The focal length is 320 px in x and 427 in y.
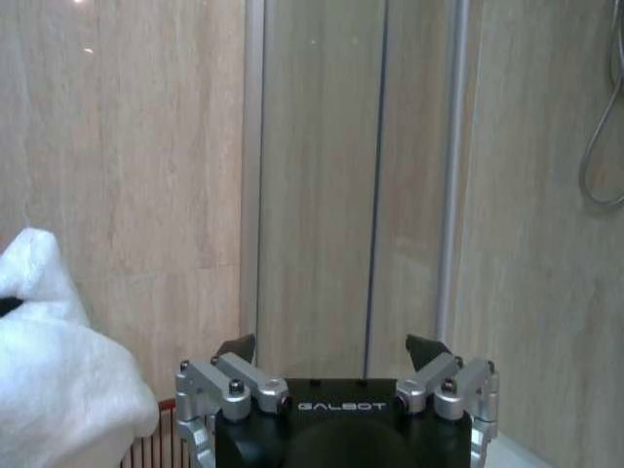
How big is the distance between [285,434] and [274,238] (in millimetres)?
526

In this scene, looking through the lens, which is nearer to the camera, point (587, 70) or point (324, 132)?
point (324, 132)

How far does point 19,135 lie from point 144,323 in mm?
308

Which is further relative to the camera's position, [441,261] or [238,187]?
[238,187]

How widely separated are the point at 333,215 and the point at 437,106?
0.593 feet

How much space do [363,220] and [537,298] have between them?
2.716ft

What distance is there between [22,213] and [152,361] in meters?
0.292

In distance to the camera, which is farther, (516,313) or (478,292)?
(478,292)

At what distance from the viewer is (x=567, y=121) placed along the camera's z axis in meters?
0.901

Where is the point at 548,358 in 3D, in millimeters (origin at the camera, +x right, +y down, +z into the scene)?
(686, 268, 934)

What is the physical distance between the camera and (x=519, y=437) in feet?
3.274

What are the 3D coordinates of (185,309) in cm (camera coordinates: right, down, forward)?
(-27.4, 11.4, 66.6)

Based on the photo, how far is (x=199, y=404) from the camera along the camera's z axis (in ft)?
0.485

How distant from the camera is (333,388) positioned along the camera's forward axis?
14.2 cm

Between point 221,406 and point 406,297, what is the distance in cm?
29.5

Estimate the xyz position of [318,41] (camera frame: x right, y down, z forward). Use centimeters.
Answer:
(0.4, -23.1, 49.9)

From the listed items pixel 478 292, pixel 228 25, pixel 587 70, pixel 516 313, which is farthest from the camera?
pixel 478 292

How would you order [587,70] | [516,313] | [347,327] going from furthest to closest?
[516,313] > [587,70] > [347,327]

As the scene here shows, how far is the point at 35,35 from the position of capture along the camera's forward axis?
500 mm

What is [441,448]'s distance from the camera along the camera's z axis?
4.63 inches

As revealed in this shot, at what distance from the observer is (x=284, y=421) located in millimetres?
126

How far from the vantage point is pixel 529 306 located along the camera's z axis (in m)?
0.974

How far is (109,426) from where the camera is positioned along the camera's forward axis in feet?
1.131
